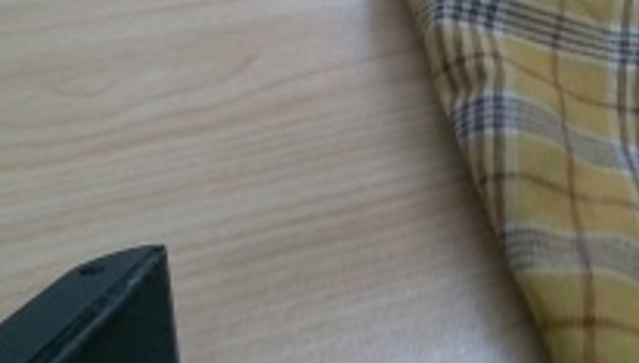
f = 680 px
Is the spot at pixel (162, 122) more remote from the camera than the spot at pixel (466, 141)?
Yes

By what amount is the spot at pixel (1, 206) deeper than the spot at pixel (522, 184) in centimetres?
3.5cm

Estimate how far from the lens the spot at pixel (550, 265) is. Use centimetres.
12.2cm

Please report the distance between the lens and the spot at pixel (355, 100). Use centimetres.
17.8cm

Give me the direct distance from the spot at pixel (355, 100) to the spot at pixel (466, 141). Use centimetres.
4.2cm

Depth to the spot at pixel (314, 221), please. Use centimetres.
15.6cm

